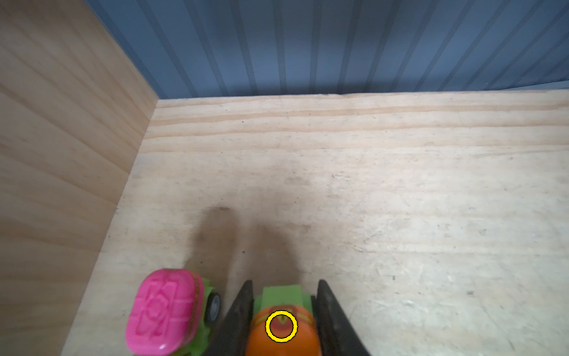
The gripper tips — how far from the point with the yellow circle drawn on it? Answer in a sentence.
Right now, the point with the yellow circle drawn on it is 0.026 meters from the gripper tips.
